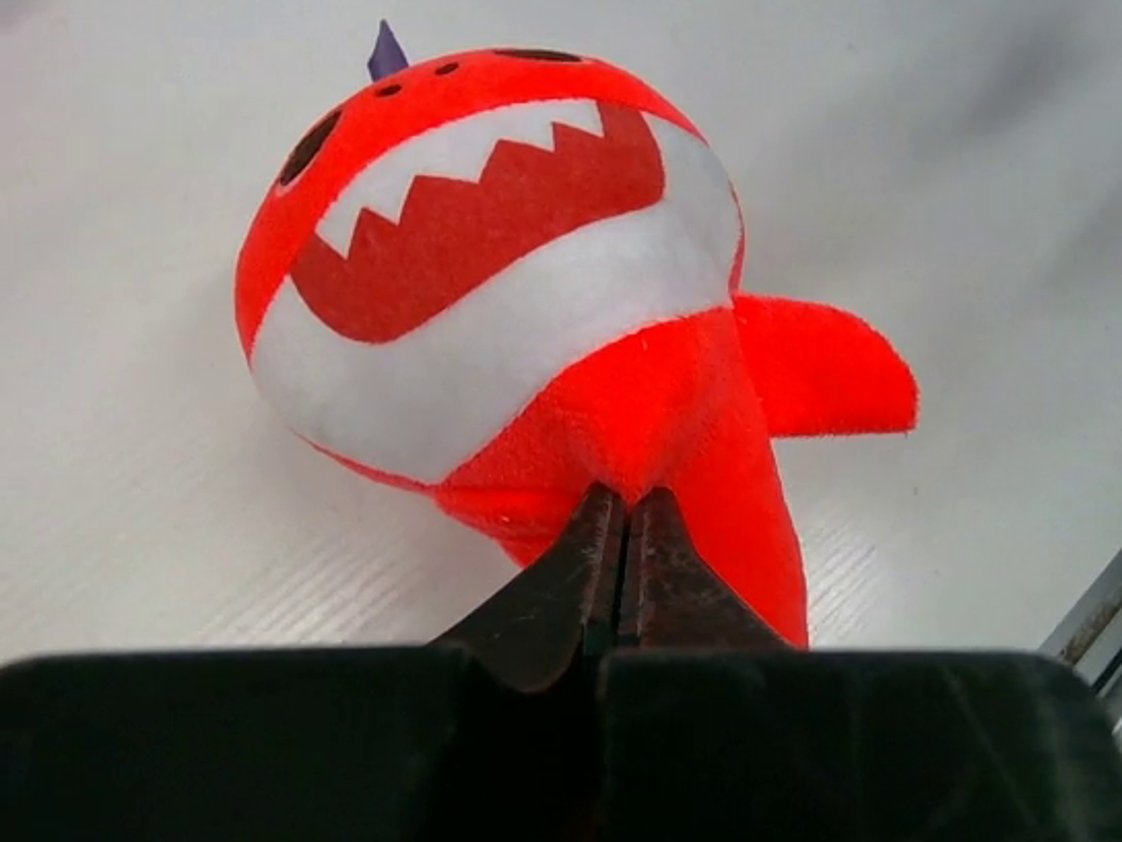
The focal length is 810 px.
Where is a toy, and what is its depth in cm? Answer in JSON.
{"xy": [491, 306], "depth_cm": 15.4}
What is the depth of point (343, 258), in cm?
16.0
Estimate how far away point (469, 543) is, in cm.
28.0
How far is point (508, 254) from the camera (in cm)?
15.5
